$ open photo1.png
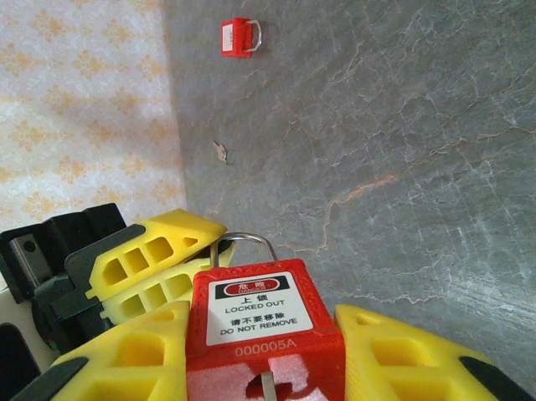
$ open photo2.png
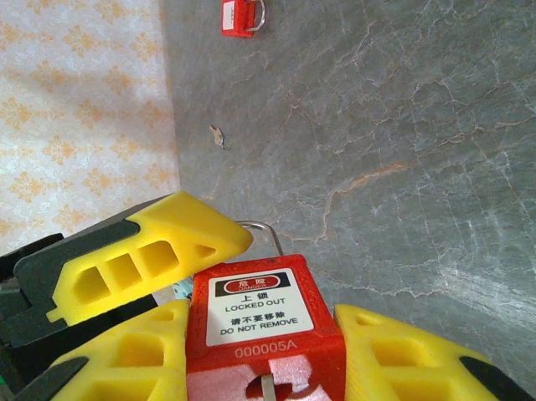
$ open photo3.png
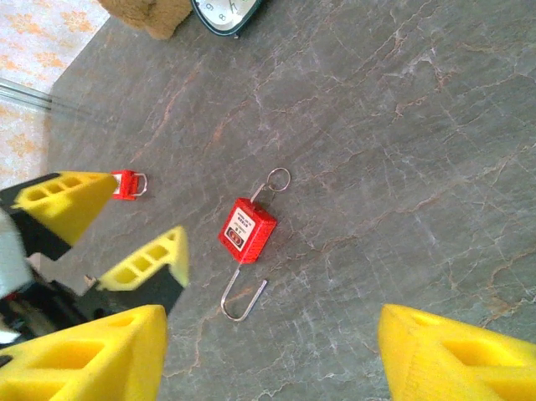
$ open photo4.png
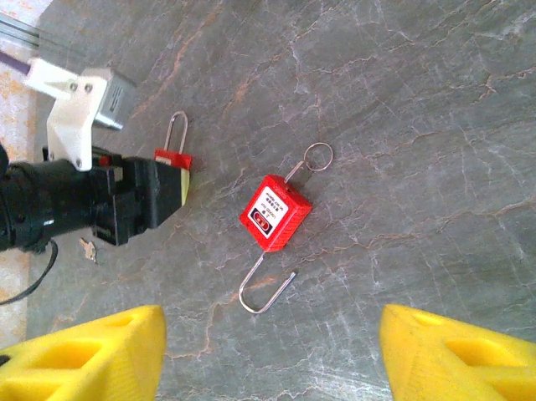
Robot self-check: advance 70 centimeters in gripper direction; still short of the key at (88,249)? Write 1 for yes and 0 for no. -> 0
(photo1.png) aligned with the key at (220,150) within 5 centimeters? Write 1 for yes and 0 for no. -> 0
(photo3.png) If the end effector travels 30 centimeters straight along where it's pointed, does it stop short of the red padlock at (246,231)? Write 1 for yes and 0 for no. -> 0
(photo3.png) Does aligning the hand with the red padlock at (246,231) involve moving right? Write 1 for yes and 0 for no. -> 0
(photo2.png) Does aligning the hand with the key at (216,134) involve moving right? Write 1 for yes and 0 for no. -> 0
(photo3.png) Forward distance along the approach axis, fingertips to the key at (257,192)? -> About 20.8 centimeters.
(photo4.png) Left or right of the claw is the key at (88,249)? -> Left.
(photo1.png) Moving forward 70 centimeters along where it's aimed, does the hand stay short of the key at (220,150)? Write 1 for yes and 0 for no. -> 0
